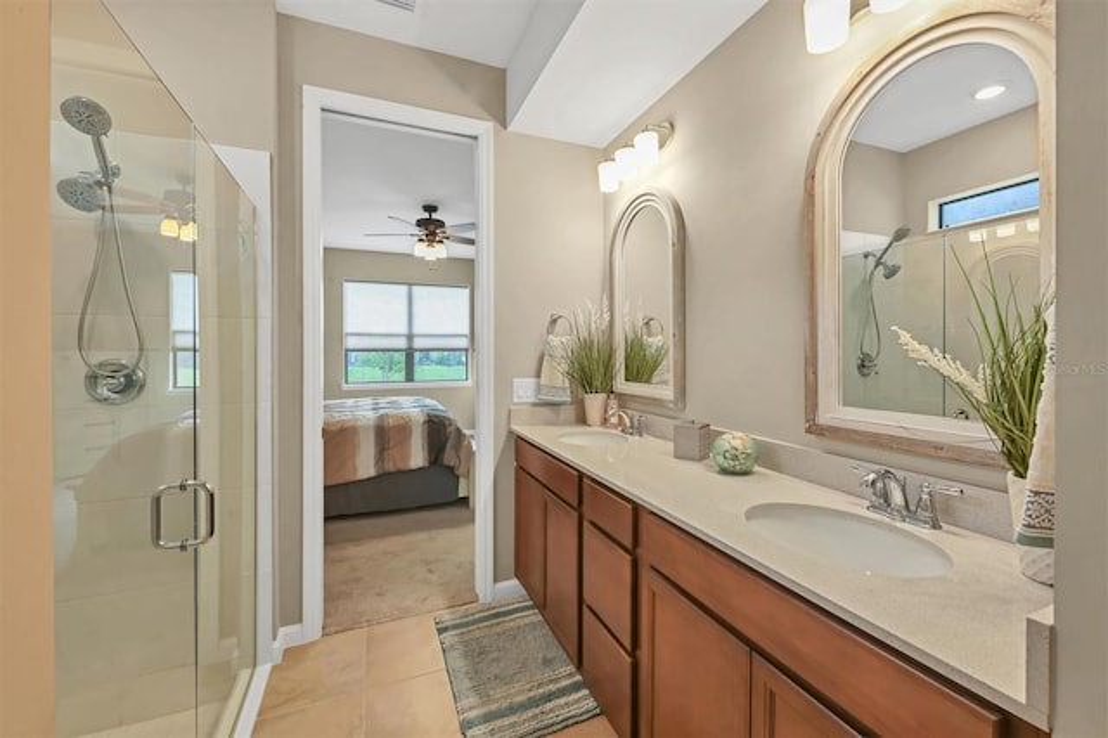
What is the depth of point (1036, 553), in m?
0.81
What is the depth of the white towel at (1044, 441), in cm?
75.0
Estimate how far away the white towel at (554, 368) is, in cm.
243.6
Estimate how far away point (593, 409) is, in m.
2.42
